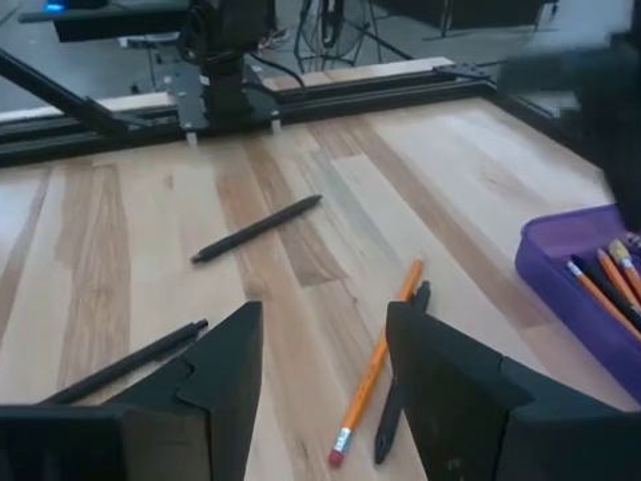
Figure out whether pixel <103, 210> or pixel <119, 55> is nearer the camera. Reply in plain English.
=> Pixel <103, 210>, by the look of it.
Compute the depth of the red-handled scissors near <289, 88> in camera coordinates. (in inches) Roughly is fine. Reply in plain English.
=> I don't see any red-handled scissors in this image.
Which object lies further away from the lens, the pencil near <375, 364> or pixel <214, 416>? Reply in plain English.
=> It's the pencil near <375, 364>.
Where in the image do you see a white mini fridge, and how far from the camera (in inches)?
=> I can't answer that: there isn't a white mini fridge in the photo.
